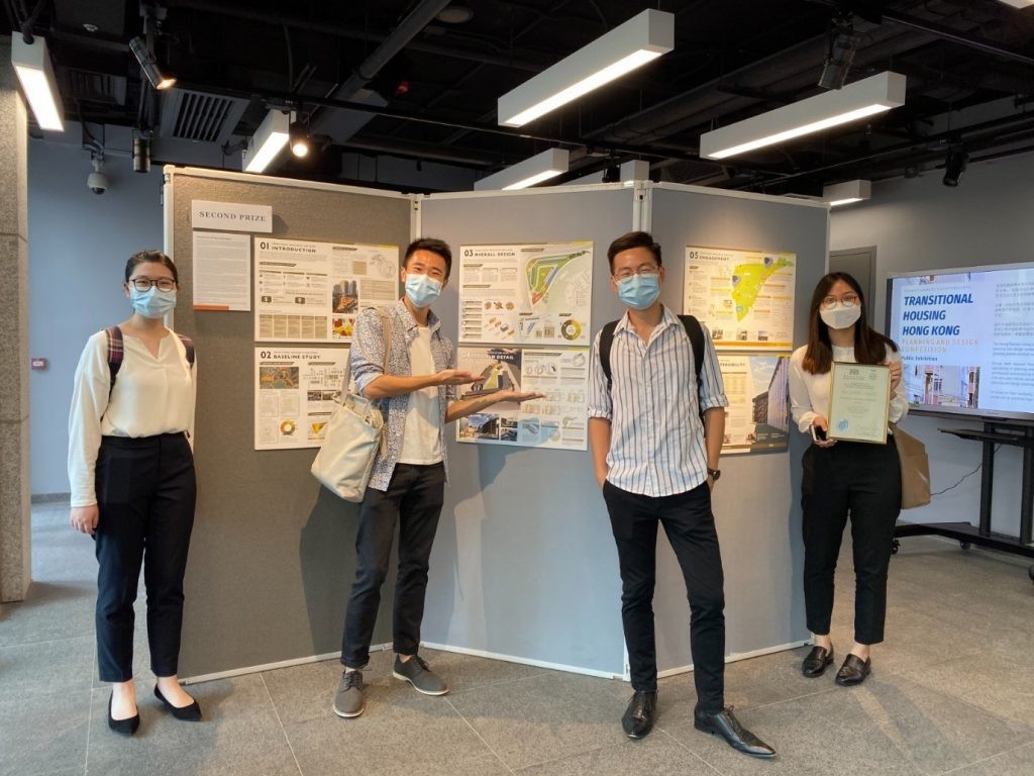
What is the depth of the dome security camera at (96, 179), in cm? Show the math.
Edge pixels: (97, 160), (97, 194)
Real size: about 29.6 cm
Apparent size = 194 - 160 = 34 px
Focal length: about 730 px
Distance from the camera = focal length * real size / apparent size = 730 * 29.6 / 34 = 635.5 cm
